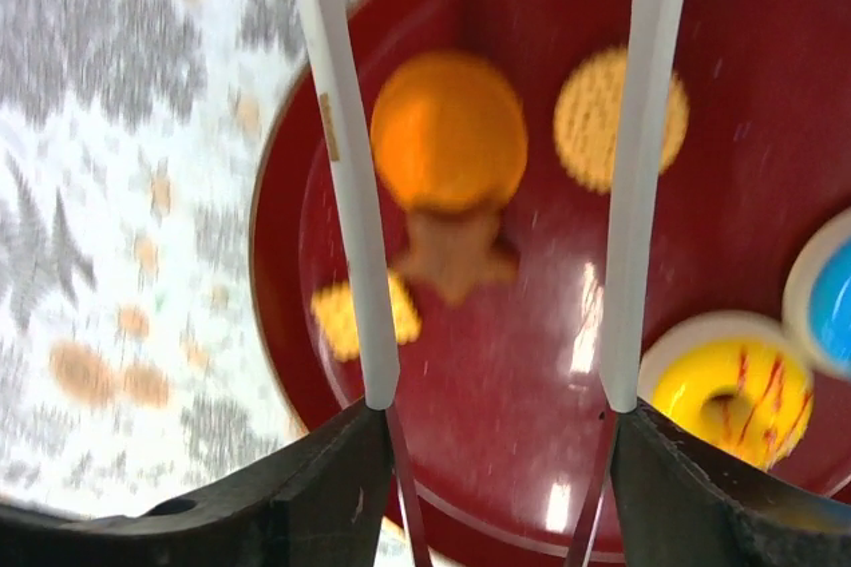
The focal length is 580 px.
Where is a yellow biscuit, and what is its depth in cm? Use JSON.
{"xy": [586, 112], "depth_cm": 21.2}
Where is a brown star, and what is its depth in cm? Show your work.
Location: (452, 260)
Edge pixels: (396, 260), (514, 255)
Size in pixels = √((514 - 396)² + (260 - 255)²) = 118 px
Actual size ≈ 4.9 cm
Depth = focal length × actual size / size in pixels = 580 × 4.9 / 118 = 24.1 cm
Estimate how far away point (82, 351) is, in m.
0.319
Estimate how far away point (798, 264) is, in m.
0.216
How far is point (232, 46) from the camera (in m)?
0.238
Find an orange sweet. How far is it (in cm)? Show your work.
Location: (448, 119)
Edge pixels: (448, 51), (448, 211)
Size in pixels = 211 - 51 = 160 px
Actual size ≈ 6.0 cm
Depth = focal length × actual size / size in pixels = 580 × 6.0 / 160 = 21.8 cm
